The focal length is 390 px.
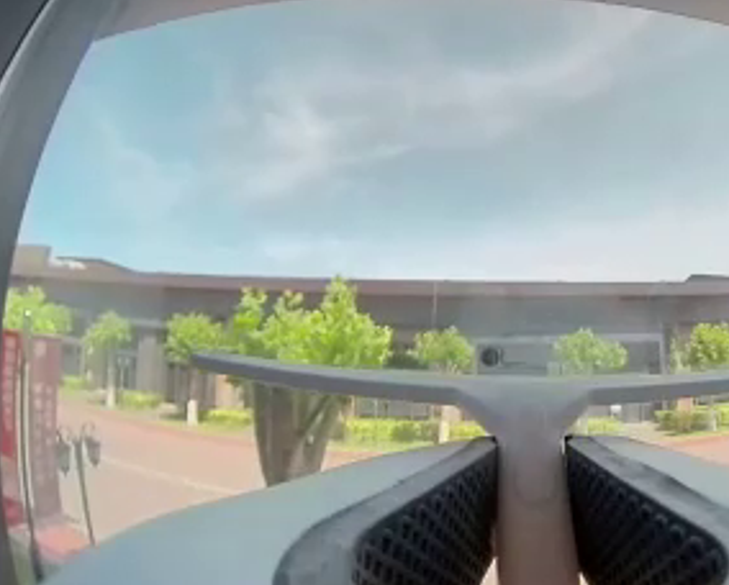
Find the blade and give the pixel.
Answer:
[504, 388]

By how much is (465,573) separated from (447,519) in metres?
0.02

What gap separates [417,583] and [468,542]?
2.1 centimetres

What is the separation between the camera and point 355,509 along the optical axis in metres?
0.07

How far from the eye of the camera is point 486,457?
0.10m

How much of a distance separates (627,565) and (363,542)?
5.8 cm

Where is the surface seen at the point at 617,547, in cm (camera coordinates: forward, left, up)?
(6.8, -5.1, -6.2)

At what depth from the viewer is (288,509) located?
0.08 metres

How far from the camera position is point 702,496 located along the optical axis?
0.165 feet

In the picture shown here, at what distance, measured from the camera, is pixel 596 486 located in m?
0.08

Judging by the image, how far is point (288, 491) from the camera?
0.08 meters

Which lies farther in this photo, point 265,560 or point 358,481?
point 358,481

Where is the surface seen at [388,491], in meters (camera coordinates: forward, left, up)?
(0.080, -0.003, -0.041)

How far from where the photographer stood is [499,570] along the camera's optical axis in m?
0.09

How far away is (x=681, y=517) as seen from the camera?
49mm

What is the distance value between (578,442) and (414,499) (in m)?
0.05
